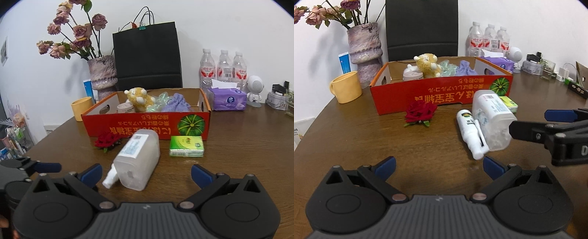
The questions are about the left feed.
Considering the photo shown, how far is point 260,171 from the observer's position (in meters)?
0.180

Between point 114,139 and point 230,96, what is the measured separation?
0.392 meters

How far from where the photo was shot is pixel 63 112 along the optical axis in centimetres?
89.1

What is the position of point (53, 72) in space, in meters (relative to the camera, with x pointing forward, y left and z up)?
(0.734, 0.656, 0.427)

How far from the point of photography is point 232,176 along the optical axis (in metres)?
0.190

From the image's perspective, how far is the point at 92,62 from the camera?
19.86 inches

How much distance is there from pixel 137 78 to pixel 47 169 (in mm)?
437

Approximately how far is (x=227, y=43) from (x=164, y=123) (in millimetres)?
492

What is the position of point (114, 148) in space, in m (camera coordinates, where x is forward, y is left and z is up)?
(0.311, 0.074, -0.038)

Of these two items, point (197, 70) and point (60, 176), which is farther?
point (197, 70)

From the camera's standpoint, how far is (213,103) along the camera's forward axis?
41.7 cm

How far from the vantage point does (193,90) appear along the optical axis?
1.459 feet

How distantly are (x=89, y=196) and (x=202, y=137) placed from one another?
273 millimetres

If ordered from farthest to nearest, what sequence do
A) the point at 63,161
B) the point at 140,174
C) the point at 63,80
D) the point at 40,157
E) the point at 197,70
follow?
the point at 63,80
the point at 197,70
the point at 40,157
the point at 63,161
the point at 140,174

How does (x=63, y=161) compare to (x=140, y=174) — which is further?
(x=63, y=161)

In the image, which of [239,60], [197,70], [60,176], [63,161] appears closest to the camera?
[60,176]

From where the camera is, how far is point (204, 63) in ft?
1.502

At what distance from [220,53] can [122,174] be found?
590 mm

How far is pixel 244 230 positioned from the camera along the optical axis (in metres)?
0.032

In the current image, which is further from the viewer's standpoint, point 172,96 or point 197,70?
point 197,70

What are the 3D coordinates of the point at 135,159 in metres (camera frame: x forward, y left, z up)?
(0.176, 0.015, -0.035)

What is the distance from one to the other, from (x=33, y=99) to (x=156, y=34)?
1.247 metres

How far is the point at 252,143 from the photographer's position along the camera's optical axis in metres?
0.250
